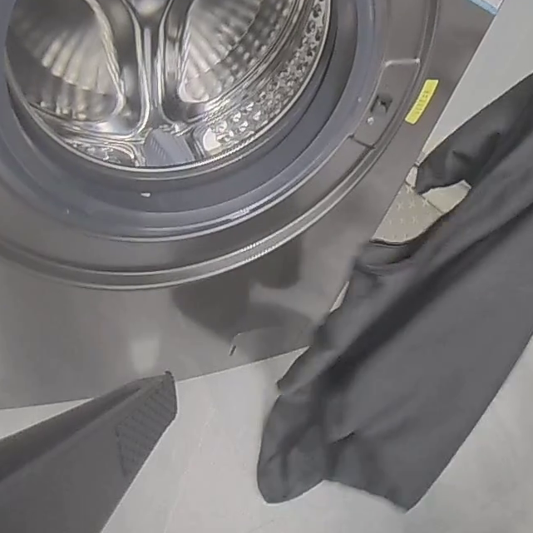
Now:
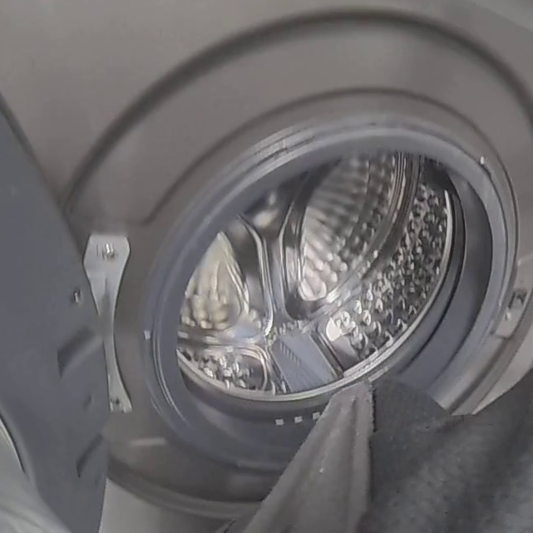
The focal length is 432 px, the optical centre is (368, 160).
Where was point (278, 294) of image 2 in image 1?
[156, 91]
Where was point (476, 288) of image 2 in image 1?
[338, 81]
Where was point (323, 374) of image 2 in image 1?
[181, 161]
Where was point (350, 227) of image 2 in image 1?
[239, 33]
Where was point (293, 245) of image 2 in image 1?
[175, 40]
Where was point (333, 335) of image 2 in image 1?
[208, 144]
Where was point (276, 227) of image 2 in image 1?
[159, 16]
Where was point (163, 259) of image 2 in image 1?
out of view
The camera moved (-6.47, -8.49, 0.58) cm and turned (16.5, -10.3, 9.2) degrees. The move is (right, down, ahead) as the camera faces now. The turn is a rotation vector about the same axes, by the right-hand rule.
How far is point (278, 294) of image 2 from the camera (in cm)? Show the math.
Match in image 1: (156, 91)
Lens distortion: too large to triangulate
Depth by eye ≈ 63.5 cm
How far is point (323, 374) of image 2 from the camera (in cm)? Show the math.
Match in image 1: (181, 161)
Lens distortion: too large to triangulate
Depth by eye ≈ 53.5 cm
